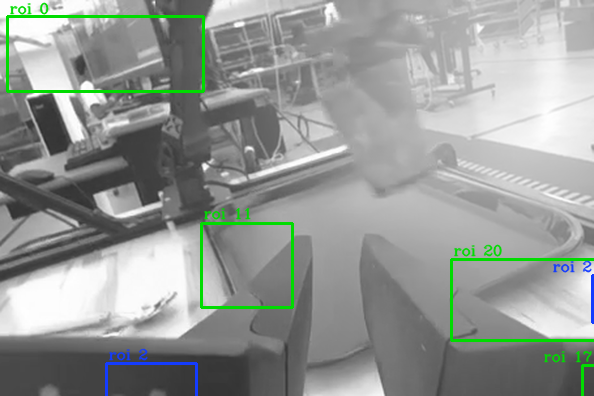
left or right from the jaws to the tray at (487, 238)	Right.
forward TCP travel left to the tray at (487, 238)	33.3 centimeters.
